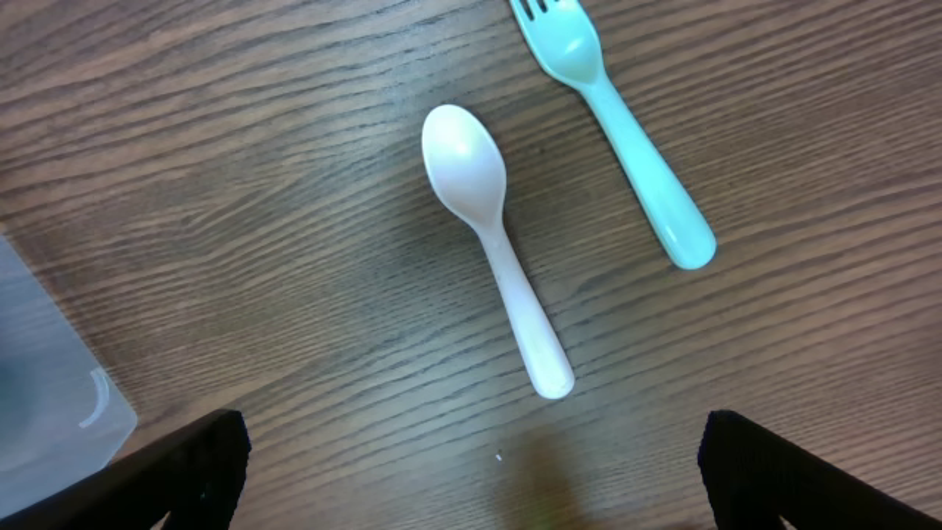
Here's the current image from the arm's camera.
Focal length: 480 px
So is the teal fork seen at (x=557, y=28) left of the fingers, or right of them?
right
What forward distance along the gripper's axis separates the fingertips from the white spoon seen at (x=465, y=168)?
Approx. 5.1 inches.
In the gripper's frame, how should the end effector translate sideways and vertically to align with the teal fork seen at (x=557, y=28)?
Right: 1.4 inches and up: 3.0 inches.
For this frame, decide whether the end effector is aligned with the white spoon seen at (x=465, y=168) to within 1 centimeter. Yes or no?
No.
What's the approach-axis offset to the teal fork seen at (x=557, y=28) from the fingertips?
About 5.5 inches.
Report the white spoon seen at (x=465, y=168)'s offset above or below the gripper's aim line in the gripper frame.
Up: 0.9 inches.
